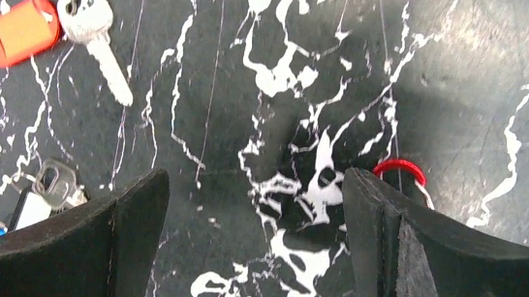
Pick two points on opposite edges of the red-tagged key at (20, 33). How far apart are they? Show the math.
True span: about 2.2 cm
Edges: (10, 11), (31, 55)
Apparent span = sqrt((31 - 10)^2 + (55 - 11)^2) = 49 px
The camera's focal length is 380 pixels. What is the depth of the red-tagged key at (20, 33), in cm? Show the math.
Distance = focal length * true span / apparent span = 380 * 2.2 / 49 = 17.1 cm
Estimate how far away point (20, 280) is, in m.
0.064
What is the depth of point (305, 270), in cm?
16.9
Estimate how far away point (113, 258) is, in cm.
10.3
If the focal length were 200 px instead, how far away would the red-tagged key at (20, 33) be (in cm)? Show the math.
Distance = focal length * true span / apparent span = 200 * 2.2 / 49 = 9.0 cm
